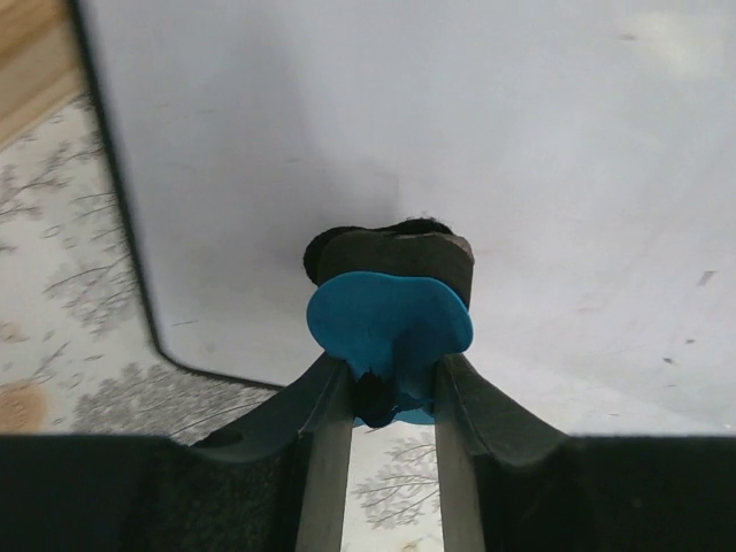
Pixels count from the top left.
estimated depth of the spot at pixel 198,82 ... 11.7 centimetres
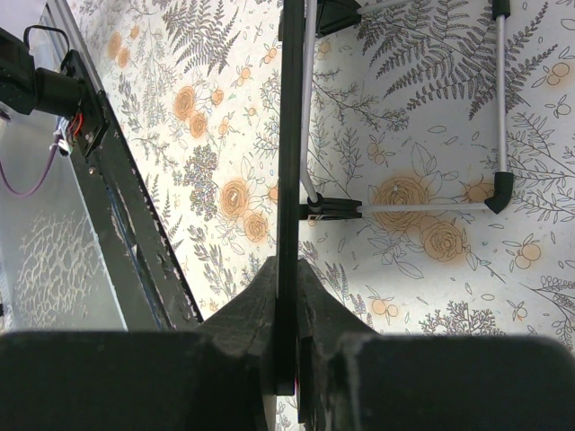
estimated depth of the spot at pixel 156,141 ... 47.8 centimetres
